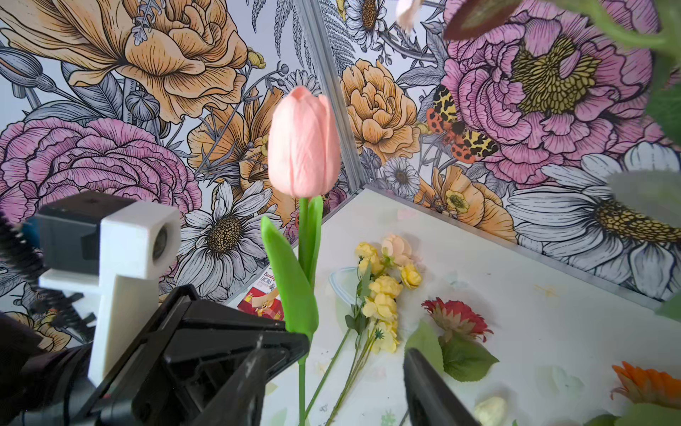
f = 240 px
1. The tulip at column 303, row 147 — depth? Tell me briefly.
Close to 11.1 cm.
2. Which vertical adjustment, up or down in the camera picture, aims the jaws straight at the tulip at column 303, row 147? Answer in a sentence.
Shift up, then it points at the tulip at column 303, row 147.
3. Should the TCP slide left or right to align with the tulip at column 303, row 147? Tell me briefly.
Hmm, left.
